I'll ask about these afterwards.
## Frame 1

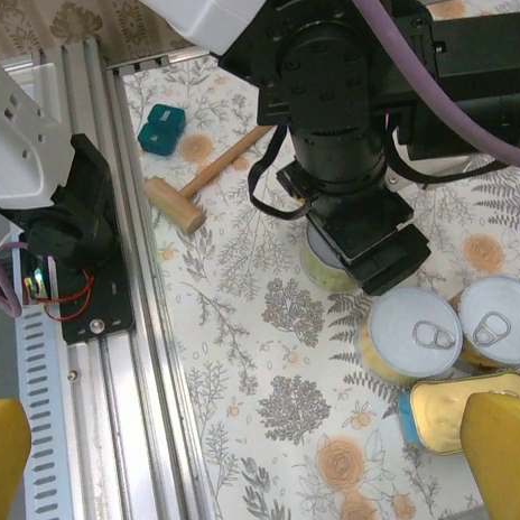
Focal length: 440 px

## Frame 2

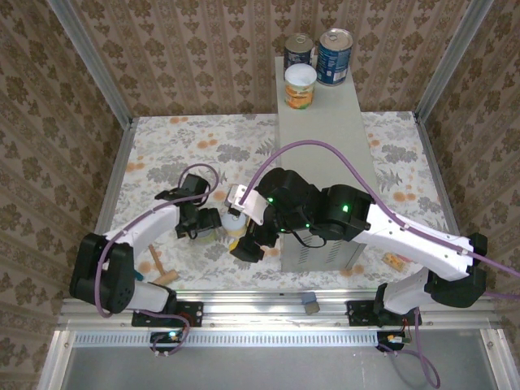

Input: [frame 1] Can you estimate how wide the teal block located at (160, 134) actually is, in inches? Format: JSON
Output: {"answer_in": 1.6}
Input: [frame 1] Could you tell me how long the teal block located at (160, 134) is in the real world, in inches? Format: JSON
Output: {"answer_in": 2.4}
